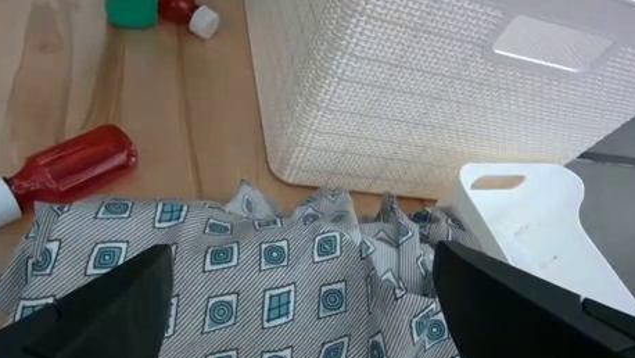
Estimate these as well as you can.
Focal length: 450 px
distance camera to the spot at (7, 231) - 10.6 inches
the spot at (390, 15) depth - 10.3 inches
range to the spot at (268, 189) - 14.8 inches
